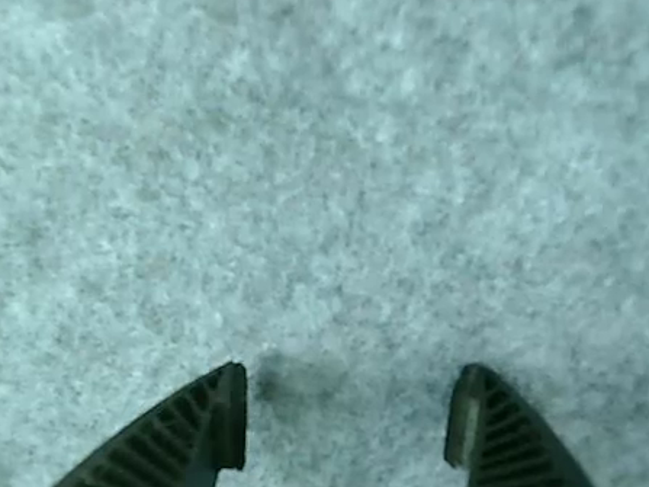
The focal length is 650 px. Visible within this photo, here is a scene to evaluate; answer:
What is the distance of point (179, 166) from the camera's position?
0.112 m

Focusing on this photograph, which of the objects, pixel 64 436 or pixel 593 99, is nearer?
pixel 593 99

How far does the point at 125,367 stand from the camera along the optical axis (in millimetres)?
122

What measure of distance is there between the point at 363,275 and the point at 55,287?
0.057 m

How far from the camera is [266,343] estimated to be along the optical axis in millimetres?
119

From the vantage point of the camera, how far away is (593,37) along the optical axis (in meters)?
0.103

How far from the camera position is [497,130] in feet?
0.353

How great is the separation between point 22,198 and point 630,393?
0.113 m

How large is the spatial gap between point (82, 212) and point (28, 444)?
5.0 cm

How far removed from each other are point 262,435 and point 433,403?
0.108 ft

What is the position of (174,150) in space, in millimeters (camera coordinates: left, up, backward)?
(26, 16, -112)

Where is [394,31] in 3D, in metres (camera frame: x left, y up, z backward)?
(-0.011, 0.033, -0.105)

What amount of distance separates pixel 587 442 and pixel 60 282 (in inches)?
3.97

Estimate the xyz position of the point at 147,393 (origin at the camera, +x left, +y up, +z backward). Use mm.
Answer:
(34, -29, -123)

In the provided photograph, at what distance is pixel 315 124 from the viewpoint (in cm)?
10.9

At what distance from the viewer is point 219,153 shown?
0.111 metres

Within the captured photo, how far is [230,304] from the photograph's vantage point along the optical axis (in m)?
0.118

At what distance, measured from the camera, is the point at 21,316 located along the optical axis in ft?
0.397

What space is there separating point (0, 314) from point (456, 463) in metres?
0.087
